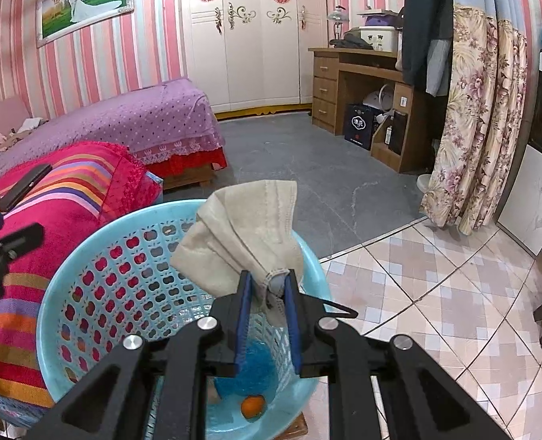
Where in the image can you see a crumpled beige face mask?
(242, 246)

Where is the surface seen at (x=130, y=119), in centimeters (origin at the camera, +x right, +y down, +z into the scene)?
(-62.0, -44.1, 89.9)

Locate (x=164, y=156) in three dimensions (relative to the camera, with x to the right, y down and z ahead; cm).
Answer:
(-49.3, -29.6, 104.5)

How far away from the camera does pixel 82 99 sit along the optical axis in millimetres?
2044

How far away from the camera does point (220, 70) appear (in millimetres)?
2053

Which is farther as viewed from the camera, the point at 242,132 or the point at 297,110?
the point at 297,110

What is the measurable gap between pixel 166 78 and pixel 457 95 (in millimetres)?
2874

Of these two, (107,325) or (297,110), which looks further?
(297,110)

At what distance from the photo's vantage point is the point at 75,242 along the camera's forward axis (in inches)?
9.96

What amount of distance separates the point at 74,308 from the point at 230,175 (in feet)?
4.135

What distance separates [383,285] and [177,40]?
10.041 ft

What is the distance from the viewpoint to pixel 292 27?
2006 millimetres

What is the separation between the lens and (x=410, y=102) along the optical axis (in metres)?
1.112

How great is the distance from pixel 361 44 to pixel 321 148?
927 millimetres

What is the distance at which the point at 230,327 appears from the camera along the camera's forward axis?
3.08 inches

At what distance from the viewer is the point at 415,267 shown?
797 mm

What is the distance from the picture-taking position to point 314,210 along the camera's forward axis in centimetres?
110.1

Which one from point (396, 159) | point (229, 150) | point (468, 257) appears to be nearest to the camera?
point (468, 257)
